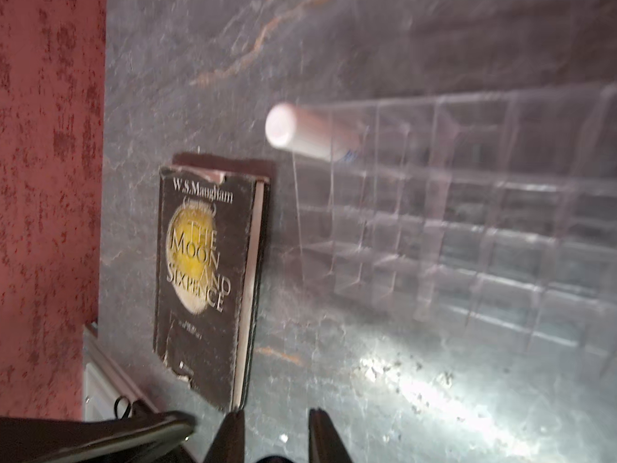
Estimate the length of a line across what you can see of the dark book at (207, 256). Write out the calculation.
Physical span: about 21.7 cm
Edge pixels: (198, 392), (214, 170)
Apparent span = sqrt((214 - 198)^2 + (392 - 170)^2) = 223 px
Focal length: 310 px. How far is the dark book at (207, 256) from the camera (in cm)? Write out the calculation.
Depth = focal length * physical span / apparent span = 310 * 21.7 / 223 = 30.2 cm
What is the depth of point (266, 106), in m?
0.264
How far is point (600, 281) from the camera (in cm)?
14.7
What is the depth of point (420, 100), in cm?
18.8
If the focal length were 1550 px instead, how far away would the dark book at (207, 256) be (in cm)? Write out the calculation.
Depth = focal length * physical span / apparent span = 1550 * 21.7 / 223 = 150.8 cm
